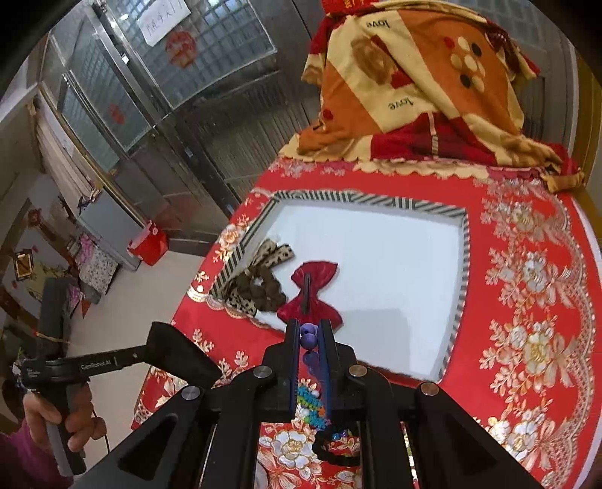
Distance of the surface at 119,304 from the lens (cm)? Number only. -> 206
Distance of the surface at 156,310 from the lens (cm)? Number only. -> 172
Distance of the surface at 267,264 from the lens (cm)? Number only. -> 35
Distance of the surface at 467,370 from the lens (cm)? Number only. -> 19
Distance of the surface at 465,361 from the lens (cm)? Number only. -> 19
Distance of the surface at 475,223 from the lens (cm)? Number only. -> 28
